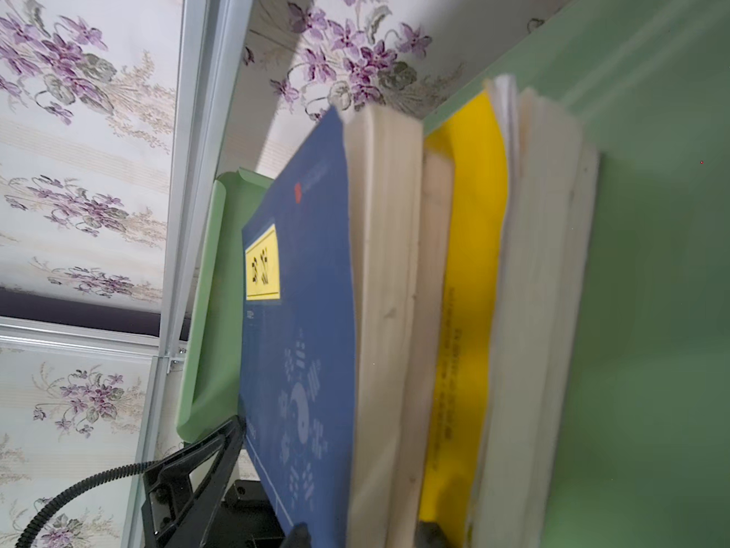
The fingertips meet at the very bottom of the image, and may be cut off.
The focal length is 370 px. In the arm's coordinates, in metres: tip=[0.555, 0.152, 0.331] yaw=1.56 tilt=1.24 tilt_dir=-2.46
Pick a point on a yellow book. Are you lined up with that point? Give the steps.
Yellow book: at (470, 276)
Spot straight below the gripper: (364, 542)
Offset right in the image: about 0.033 m
Offset up in the image: about 0.058 m
Image right, in the arm's axes = (cos(yaw), sin(yaw)) = (cos(1.56), sin(1.56)) = (0.011, 1.000)
Image up, in the arm's axes = (-sin(yaw), cos(yaw)) = (-1.000, 0.011)
Move = offset right * image right + offset up * image up = 0.033 * (0.011, 1.000) + 0.058 * (-1.000, 0.011) = (-0.058, 0.034) m
Goal = tip + move = (0.555, 0.152) + (-0.058, 0.034) = (0.497, 0.186) m
Distance to move = sqrt((-0.058)^2 + 0.034^2) = 0.067 m
Lined up (within 0.02 m)? 0.067 >= 0.02, so no
